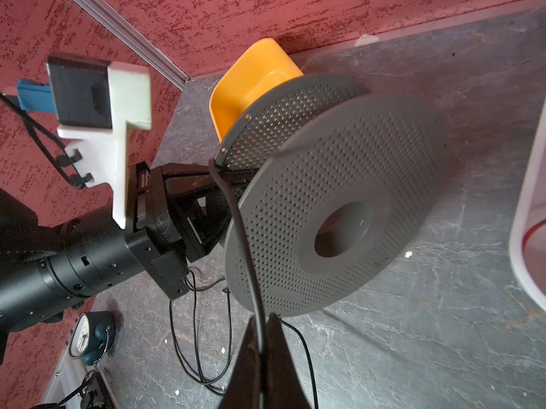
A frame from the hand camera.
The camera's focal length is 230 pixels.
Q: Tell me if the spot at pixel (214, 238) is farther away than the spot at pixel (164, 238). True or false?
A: true
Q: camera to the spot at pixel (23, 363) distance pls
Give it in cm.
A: By my estimate, the spot at pixel (23, 363) is 56.2 cm from the camera.
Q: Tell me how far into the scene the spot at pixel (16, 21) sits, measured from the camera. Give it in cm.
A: The depth of the spot at pixel (16, 21) is 43.8 cm.
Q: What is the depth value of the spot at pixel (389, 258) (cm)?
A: The distance between the camera and the spot at pixel (389, 258) comes out to 24.0 cm.
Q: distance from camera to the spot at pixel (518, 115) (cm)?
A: From the viewpoint of this photo, the spot at pixel (518, 115) is 24.4 cm away.
